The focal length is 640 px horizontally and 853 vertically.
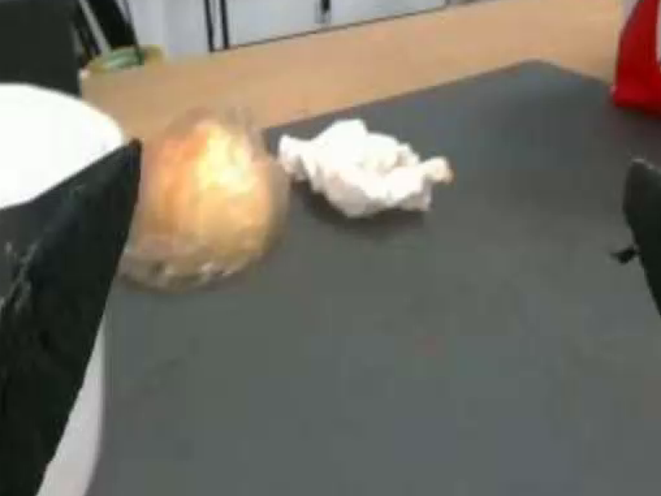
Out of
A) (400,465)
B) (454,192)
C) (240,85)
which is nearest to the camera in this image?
(400,465)

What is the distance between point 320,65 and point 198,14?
2.468 m

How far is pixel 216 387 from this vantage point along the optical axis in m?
0.285

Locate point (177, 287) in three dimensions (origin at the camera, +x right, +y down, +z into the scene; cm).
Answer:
(-8.2, 1.5, 34.2)

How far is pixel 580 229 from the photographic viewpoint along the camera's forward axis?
38.1cm

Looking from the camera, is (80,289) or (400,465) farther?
(400,465)

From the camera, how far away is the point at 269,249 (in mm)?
375

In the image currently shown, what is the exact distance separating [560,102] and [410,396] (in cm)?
35.7

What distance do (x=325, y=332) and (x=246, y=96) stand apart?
1.135ft

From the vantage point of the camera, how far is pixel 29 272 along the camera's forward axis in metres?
0.088

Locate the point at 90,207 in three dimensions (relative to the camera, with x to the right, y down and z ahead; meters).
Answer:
(-0.040, -0.005, 0.105)

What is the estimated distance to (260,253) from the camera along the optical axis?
0.360 metres

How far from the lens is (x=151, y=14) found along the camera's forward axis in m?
2.882

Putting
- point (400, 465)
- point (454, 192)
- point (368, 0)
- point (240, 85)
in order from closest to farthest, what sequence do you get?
point (400, 465) < point (454, 192) < point (240, 85) < point (368, 0)

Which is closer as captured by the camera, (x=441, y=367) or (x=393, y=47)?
(x=441, y=367)

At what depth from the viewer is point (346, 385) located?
28.4cm

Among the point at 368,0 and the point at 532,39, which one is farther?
the point at 368,0

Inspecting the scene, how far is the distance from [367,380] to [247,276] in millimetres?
97

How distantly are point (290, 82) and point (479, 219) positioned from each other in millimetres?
308

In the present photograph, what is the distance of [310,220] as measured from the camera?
40.2 centimetres

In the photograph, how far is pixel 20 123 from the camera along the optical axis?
284mm

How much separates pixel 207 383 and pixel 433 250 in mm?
148

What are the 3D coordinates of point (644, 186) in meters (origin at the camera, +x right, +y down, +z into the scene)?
(0.058, -0.009, 0.116)
